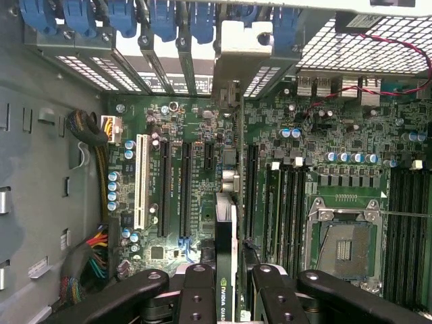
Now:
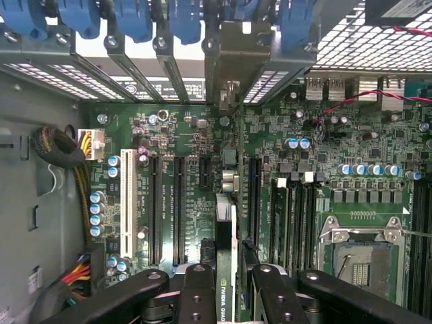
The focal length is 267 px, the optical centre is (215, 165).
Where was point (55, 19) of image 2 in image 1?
[101, 22]
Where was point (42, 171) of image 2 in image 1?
[73, 149]
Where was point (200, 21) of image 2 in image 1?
[213, 27]
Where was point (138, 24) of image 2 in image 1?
[167, 27]
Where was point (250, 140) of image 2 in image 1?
[248, 130]
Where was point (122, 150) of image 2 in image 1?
[138, 135]
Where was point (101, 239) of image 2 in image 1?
[116, 214]
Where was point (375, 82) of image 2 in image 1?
[356, 81]
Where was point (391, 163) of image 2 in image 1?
[371, 153]
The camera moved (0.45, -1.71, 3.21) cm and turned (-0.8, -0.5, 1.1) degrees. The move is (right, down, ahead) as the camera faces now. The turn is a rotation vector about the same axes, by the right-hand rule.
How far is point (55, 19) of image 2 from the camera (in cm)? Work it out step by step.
Match in image 1: (101, 22)
Lens distortion: small
Corrected for the turn = (101, 22) rotated by (0.8, 0.5, -1.1) degrees = (100, 20)
Parallax in x = 100 - 55 = 45 px
Pixels from centre = 100 - 215 = -115 px
Depth = (focal length * move right - pixels from centre * move ahead) / parallax = (267 * 0.45 - (-115) * 3.21) / 45 = (120.15 - (-369.15)) / 45 = 489.3 / 45 = 10.9 cm
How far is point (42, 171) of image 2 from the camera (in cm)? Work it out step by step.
Match in image 1: (73, 149)
Lens distortion: small
Corrected for the turn = (73, 149) rotated by (0.8, 0.5, -1.1) degrees = (76, 148)
Parallax in x = 76 - 42 = 34 px
Pixels from centre = 76 - 215 = -139 px
Depth = (focal length * move right - pixels from centre * move ahead) / parallax = (267 * 0.45 - (-139) * 3.21) / 34 = (120.15 - (-446.19)) / 34 = 566.34 / 34 = 16.7 cm
